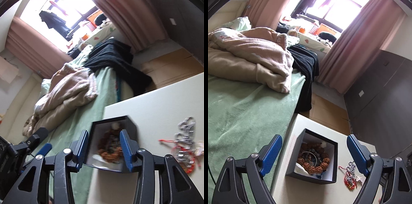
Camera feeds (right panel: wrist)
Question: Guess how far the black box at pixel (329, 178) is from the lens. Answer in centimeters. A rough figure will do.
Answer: Maybe 17 centimeters.

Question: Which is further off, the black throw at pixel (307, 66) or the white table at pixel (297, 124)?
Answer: Probably the black throw.

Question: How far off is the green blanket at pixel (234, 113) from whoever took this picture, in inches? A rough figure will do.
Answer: I'd estimate 8 inches.

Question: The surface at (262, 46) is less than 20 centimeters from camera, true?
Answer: nope

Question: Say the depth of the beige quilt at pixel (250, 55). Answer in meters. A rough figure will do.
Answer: Roughly 0.31 meters.

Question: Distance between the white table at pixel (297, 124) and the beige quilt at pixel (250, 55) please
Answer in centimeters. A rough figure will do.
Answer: Roughly 34 centimeters.

